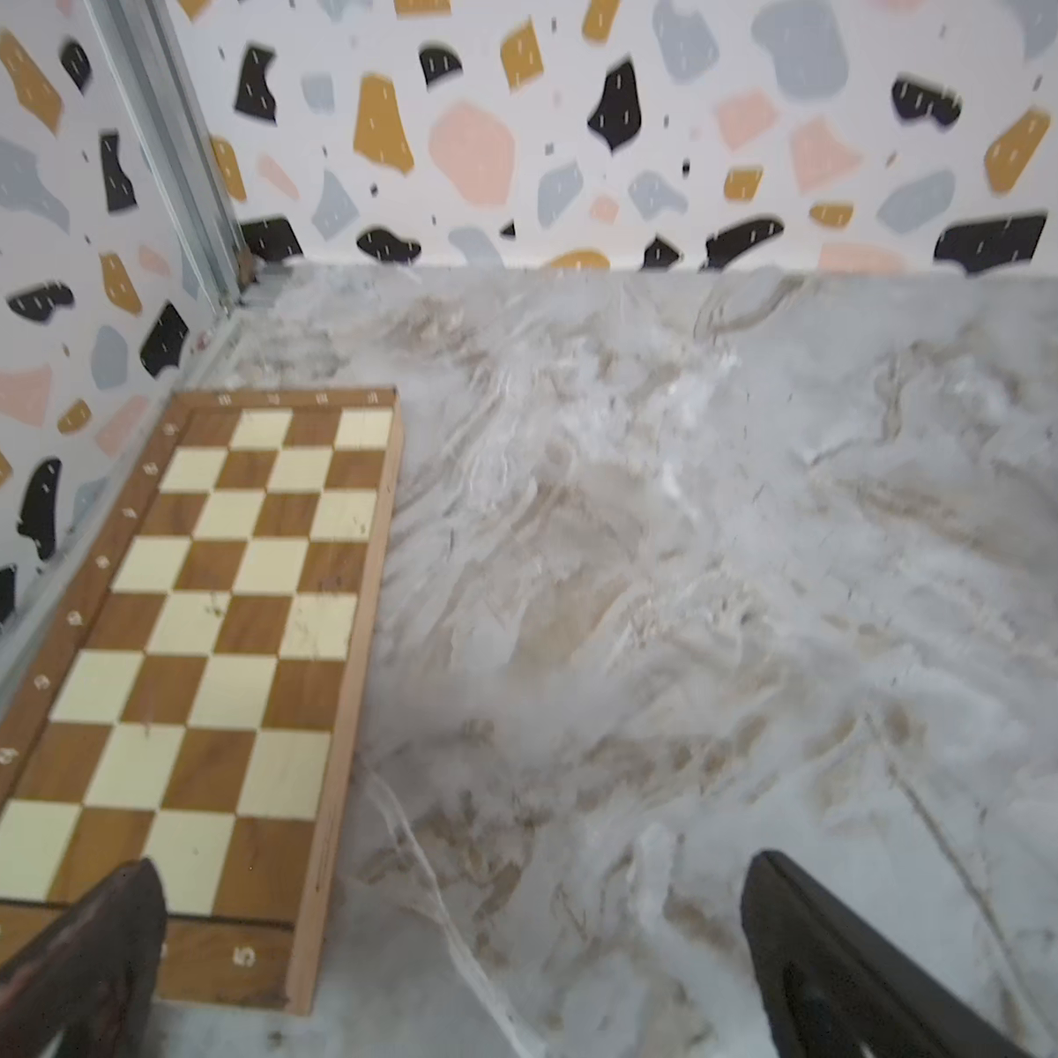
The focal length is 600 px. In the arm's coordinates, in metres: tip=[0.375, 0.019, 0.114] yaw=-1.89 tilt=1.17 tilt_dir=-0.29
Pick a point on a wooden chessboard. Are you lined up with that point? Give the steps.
Wooden chessboard: at (206, 659)
Going straight down, the gripper lands at: (479, 980)
Offset right in the image ~ -0.095 m
Offset up in the image ~ 0.088 m
Image right, in the arm's axes = (cos(yaw), sin(yaw)) = (cos(-1.89), sin(-1.89)) = (-0.314, -0.949)
Image up, in the arm's axes = (-sin(yaw), cos(yaw)) = (0.949, -0.314)
Move = offset right * image right + offset up * image up = -0.095 * (-0.314, -0.949) + 0.088 * (0.949, -0.314) = (0.113, 0.063) m
Target = tip + move = (0.375, 0.019) + (0.113, 0.063) = (0.488, 0.082) m
Length of the move = sqrt(0.113**2 + 0.063**2) = 0.129 m
Lined up (within 0.02 m)? 0.129 >= 0.02, so no
